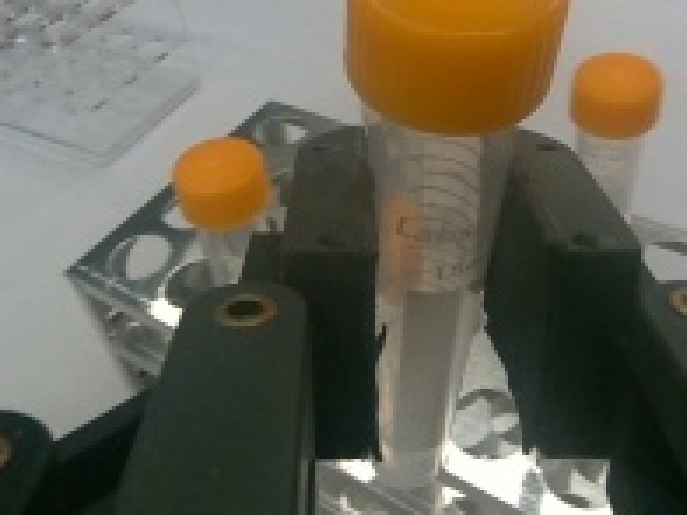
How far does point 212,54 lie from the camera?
0.463 meters

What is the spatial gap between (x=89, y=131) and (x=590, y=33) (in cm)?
28.5

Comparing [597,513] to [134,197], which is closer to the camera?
[597,513]

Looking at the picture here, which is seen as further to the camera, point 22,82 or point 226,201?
point 22,82

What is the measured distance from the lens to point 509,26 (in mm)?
57

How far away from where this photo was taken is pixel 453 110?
0.062m

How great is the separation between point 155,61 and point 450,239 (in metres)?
0.358

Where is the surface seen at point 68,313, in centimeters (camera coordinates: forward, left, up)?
(32.4, 11.4, -2.3)

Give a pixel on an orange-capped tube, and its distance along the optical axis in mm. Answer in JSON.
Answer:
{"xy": [457, 131], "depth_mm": 65}

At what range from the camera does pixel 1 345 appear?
0.317 m

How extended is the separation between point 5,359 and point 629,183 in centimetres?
24.6

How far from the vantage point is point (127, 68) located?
394mm

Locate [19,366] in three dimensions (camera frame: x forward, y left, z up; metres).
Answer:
(0.309, 0.127, -0.042)

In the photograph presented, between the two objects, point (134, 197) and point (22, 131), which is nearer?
point (134, 197)

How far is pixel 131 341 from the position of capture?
0.830 feet

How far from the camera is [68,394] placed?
29.6 centimetres

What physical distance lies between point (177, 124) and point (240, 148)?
10.01 inches

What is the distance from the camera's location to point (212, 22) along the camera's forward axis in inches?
19.34
